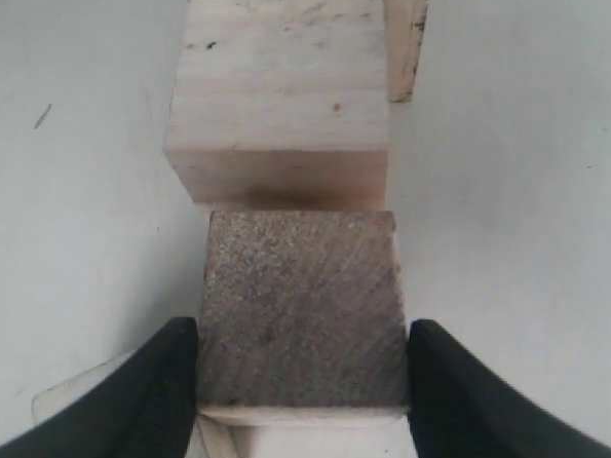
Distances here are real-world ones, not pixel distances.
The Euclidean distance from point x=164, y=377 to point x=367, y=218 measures 5.9 centimeters.
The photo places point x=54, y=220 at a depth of 20.2 centimeters.
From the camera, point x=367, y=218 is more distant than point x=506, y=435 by 4.9 centimeters.
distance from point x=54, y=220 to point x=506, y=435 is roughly 18.4 centimeters
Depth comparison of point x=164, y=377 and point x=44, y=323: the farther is point x=44, y=323.
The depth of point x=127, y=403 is 8.4 centimeters.
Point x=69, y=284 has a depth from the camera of 19.0 centimeters.
